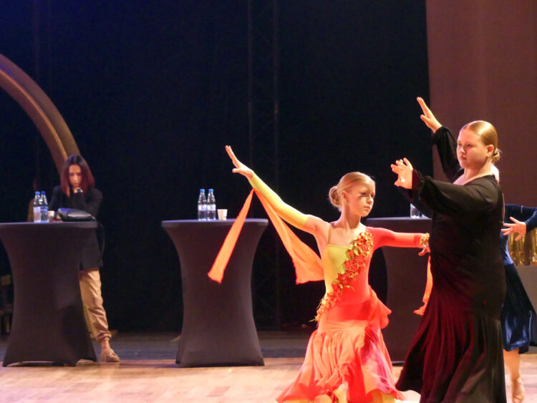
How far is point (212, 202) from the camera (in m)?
23.167
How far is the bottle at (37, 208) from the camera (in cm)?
2350.0
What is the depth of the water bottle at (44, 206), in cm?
2350.0
